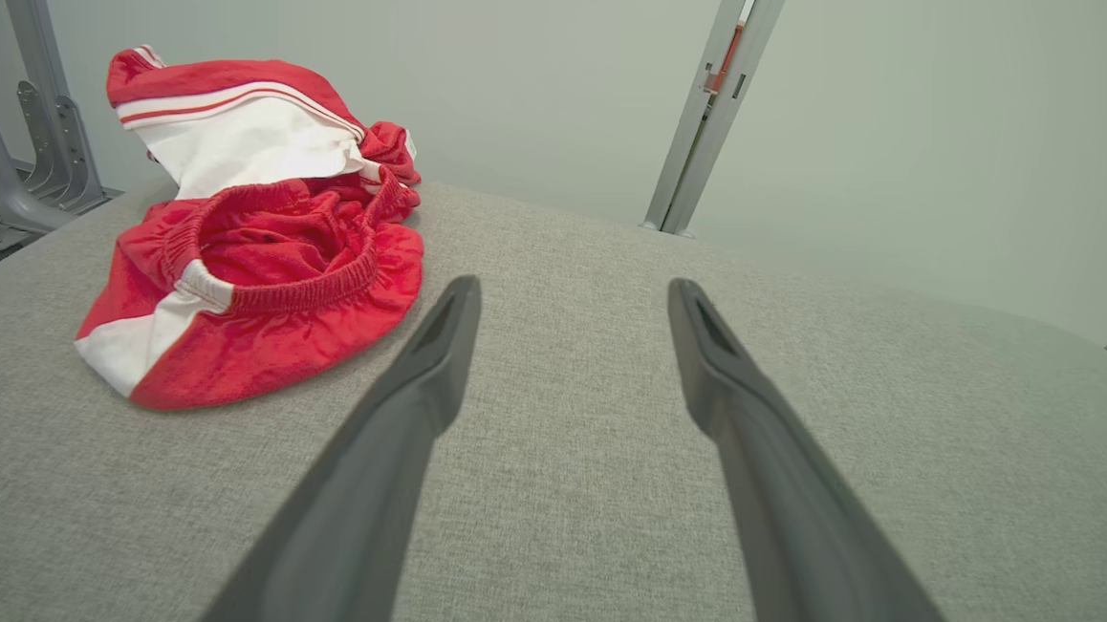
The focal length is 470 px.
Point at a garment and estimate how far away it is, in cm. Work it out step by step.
Location: (254, 253)
Endpoints: (225, 189), (273, 389)
Size in the image = √((273 − 225)² + (389 − 189)²) = 206 px
Actual size ≈ 10.5 cm
Depth = focal length × actual size / size in the image = 470 × 10.5 / 206 = 24.0 cm
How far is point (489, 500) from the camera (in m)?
0.20
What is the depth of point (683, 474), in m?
0.23
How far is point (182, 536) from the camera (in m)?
0.17
